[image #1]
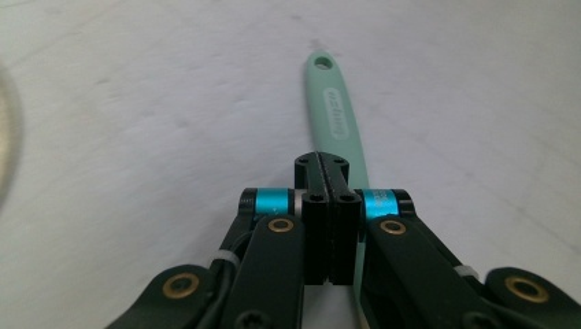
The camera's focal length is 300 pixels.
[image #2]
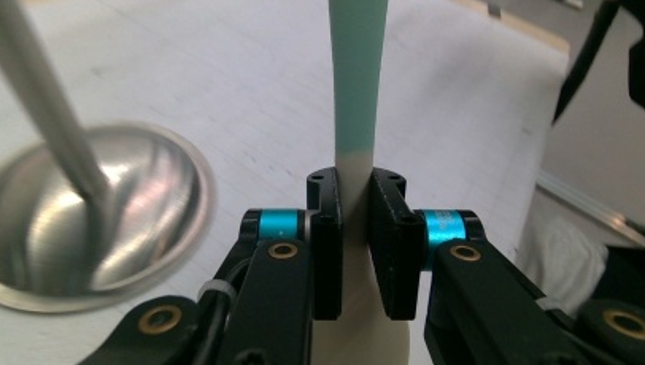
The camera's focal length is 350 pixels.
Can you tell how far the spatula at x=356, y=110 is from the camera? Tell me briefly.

Depth: 8.4 cm.

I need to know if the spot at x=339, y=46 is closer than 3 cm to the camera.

no

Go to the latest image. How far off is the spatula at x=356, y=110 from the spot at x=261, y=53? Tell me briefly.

Somewhere around 31.3 cm.

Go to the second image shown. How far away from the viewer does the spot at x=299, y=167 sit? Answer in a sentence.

It's 27.8 cm away.

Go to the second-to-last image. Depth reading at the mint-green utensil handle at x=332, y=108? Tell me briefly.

Roughly 12.4 cm.

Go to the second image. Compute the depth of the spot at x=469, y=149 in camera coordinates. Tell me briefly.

Close to 33.0 cm.

